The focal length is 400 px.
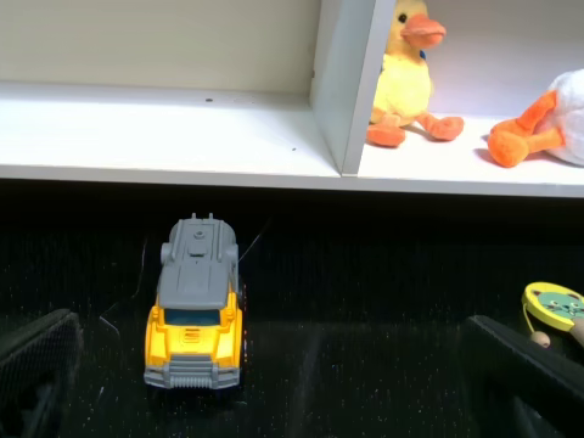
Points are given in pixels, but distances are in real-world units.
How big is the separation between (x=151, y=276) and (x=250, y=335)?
0.332 feet

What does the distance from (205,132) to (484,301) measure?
27.9cm

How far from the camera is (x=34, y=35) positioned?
38.8cm

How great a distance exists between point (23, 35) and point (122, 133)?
194mm

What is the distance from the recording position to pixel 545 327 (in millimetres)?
328

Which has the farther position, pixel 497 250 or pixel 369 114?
pixel 497 250

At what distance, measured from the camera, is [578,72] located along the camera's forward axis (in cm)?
35.0

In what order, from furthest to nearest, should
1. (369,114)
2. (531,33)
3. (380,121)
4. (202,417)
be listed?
(531,33) > (380,121) > (369,114) > (202,417)

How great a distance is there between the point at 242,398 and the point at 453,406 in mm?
133

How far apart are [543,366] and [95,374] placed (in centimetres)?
25.1

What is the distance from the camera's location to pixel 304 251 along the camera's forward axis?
37.6 cm

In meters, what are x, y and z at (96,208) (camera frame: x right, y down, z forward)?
(-0.204, -0.011, 0.390)

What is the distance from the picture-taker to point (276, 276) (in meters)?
0.342

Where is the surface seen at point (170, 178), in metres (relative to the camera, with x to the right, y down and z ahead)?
(-0.091, -0.031, 0.288)

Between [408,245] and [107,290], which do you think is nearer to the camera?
[107,290]

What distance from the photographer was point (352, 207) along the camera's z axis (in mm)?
449

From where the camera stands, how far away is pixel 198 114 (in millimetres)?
378

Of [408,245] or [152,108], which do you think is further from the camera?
[408,245]

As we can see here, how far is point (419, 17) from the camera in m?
0.337

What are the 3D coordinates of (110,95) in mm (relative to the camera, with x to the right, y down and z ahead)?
(-194, -132, 400)

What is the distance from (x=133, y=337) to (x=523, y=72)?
0.449 m

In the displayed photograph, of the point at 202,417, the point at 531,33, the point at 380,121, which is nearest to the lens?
the point at 202,417

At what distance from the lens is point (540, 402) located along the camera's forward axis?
0.074 meters
